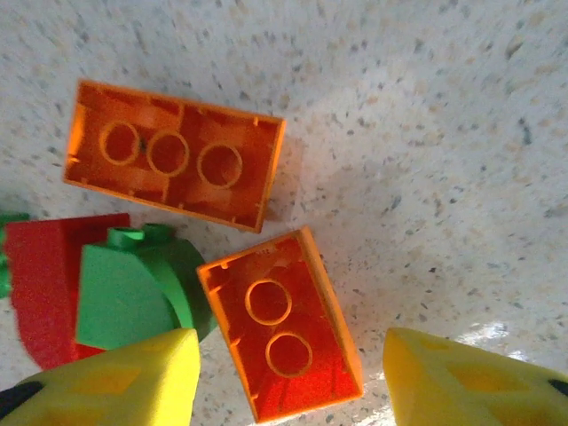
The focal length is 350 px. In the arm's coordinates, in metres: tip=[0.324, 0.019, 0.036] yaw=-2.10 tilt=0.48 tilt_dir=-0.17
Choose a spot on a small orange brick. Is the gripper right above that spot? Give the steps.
Small orange brick: pixel (280, 335)
Going straight down, the gripper lands at: (293, 338)
Error right in the picture ≈ -0.003 m
Error up in the picture ≈ 0.002 m
Picture right, in the arm's axes = (cos(yaw), sin(yaw)) = (cos(-2.10), sin(-2.10)) = (-0.505, -0.863)
Picture up, in the arm's axes = (-sin(yaw), cos(yaw)) = (0.863, -0.505)
Move = error right · picture right + error up · picture up = -0.003 · (-0.505, -0.863) + 0.002 · (0.863, -0.505) = (0.003, 0.002) m
Goal = tip + move = (0.324, 0.019) + (0.003, 0.002) = (0.327, 0.021) m
Length of the move = √(0.003² + 0.002²) = 0.004 m
Lined up (within 0.02 m)? 0.004 < 0.02, so yes
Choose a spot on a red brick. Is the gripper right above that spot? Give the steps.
Red brick: pixel (44, 293)
Going straight down, the gripper lands at: (293, 338)
Error right in the picture ≈ -0.069 m
Error up in the picture ≈ 0.014 m
Picture right, in the arm's axes = (cos(yaw), sin(yaw)) = (cos(-2.10), sin(-2.10)) = (-0.505, -0.863)
Picture up, in the arm's axes = (-sin(yaw), cos(yaw)) = (0.863, -0.505)
Move = error right · picture right + error up · picture up = -0.069 · (-0.505, -0.863) + 0.014 · (0.863, -0.505) = (0.047, 0.052) m
Goal = tip + move = (0.324, 0.019) + (0.047, 0.052) = (0.371, 0.071) m
Length of the move = √(0.047² + 0.052²) = 0.070 m
Lined up (within 0.02 m)? 0.070 ≥ 0.02, so no
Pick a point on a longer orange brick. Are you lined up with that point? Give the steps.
Longer orange brick: pixel (173, 155)
Going straight down, the gripper lands at: (293, 338)
Error right in the picture ≈ -0.034 m
Error up in the picture ≈ 0.053 m
Picture right, in the arm's axes = (cos(yaw), sin(yaw)) = (cos(-2.10), sin(-2.10)) = (-0.505, -0.863)
Picture up, in the arm's axes = (-sin(yaw), cos(yaw)) = (0.863, -0.505)
Move = error right · picture right + error up · picture up = -0.034 · (-0.505, -0.863) + 0.053 · (0.863, -0.505) = (0.063, 0.003) m
Goal = tip + move = (0.324, 0.019) + (0.063, 0.003) = (0.387, 0.022) m
Length of the move = √(0.063² + 0.003²) = 0.063 m
Lined up (within 0.02 m)? 0.063 ≥ 0.02, so no
